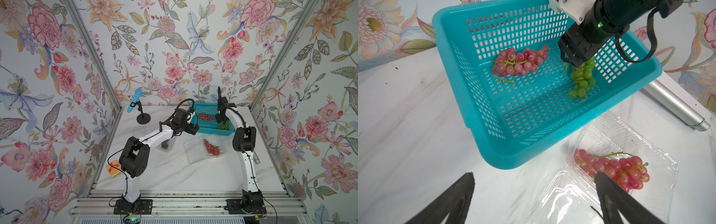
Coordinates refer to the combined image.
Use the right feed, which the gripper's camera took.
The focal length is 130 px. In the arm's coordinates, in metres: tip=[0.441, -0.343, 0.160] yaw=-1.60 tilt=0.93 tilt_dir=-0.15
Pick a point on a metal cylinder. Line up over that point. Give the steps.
Metal cylinder: pixel (675, 104)
Where the gripper would land: (522, 177)
Gap right in the image ≈ 0.379 m
Gap up in the image ≈ 0.150 m
Image right, in the arm's axes = (cos(yaw), sin(yaw)) = (cos(-1.60), sin(-1.60)) = (-0.029, -1.000)
Image up, in the arm's axes = (-sin(yaw), cos(yaw)) = (1.000, -0.029)
Move = gap right × image right + gap up × image up = 0.379 × (-0.029, -1.000) + 0.150 × (1.000, -0.029) = (0.139, -0.383) m
New position = tip + move = (0.441, -0.343) + (0.139, -0.383) = (0.580, -0.726) m
Distance to move = √(0.139² + (-0.383)²) = 0.407 m
Lined up before moving (within 0.02 m)? 0.407 ≥ 0.02, so no
